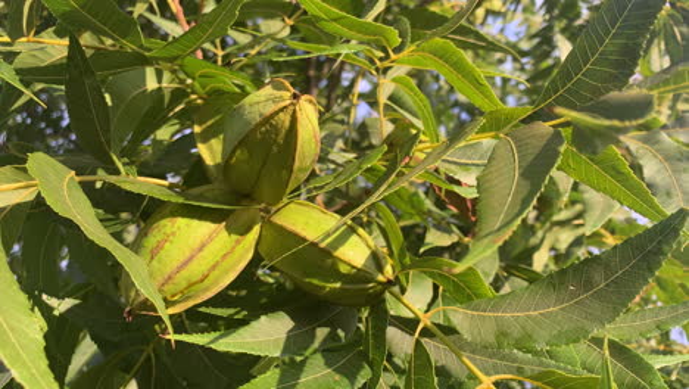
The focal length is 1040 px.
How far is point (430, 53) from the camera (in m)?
0.364
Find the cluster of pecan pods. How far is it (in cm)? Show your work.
Location: (276, 233)
Edges: (125, 286), (317, 156)
Apparent size = √((317 − 125)² + (286 − 156)²) = 232 px
Real size ≈ 7.3 cm
Distance = focal length × real size ÷ apparent size = 1040 × 7.3 ÷ 232 = 32.7 cm
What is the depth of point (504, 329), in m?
0.324
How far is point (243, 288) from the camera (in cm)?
37.7
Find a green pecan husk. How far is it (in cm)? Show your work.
Location: (193, 252)
Edges: (125, 295), (259, 212)
Apparent size = √((259 − 125)² + (295 − 212)²) = 158 px
Real size ≈ 4.9 cm
Distance = focal length × real size ÷ apparent size = 1040 × 4.9 ÷ 158 = 32.3 cm
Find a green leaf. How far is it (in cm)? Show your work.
Location: (470, 351)
Edges: (387, 336), (583, 373)
Apparent size = √((583 − 387)² + (373 − 336)²) = 199 px
Real size ≈ 6.5 cm
Distance = focal length × real size ÷ apparent size = 1040 × 6.5 ÷ 199 = 34.0 cm
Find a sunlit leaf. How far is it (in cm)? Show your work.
Location: (570, 293)
Edges: (467, 338), (685, 220)
Apparent size = √((685 − 467)² + (338 − 220)²) = 248 px
Real size ≈ 7.6 cm
Distance = focal length × real size ÷ apparent size = 1040 × 7.6 ÷ 248 = 31.9 cm
